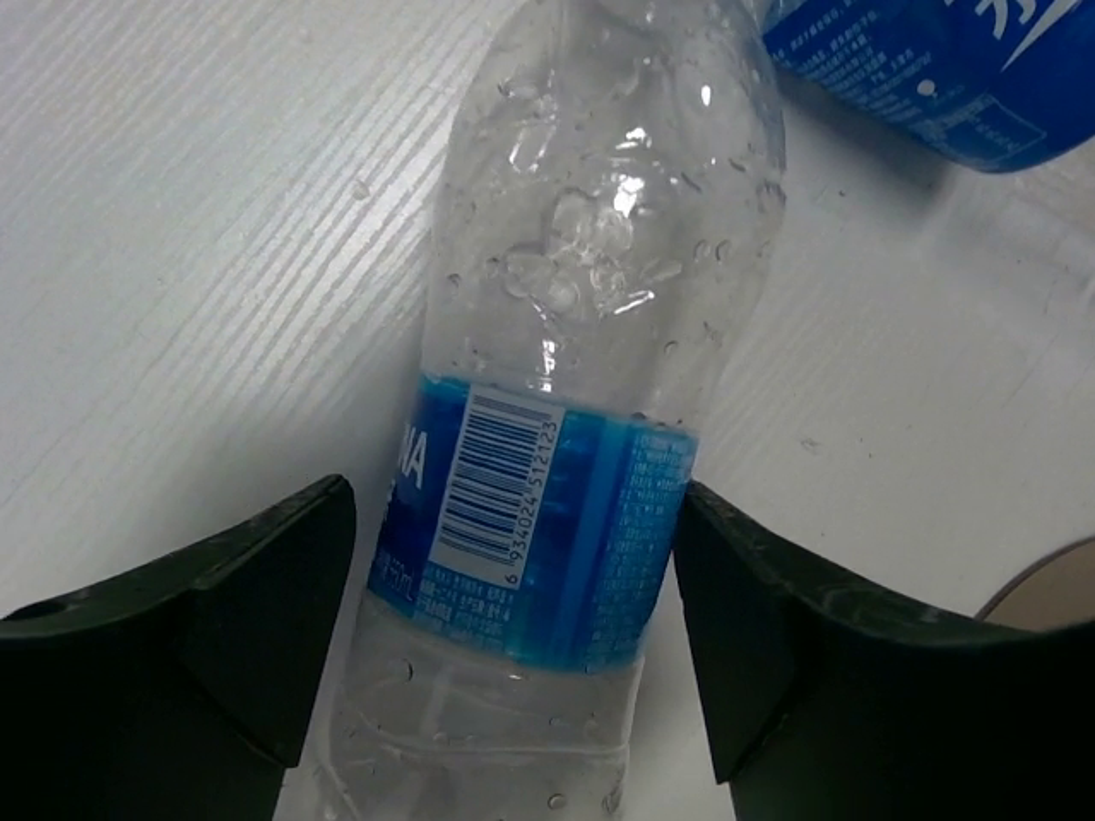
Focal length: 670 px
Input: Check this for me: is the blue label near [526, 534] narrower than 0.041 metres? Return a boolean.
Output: false
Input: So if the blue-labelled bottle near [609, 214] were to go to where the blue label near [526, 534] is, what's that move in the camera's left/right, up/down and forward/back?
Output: 0.016 metres left; 0.059 metres down; 0.014 metres back
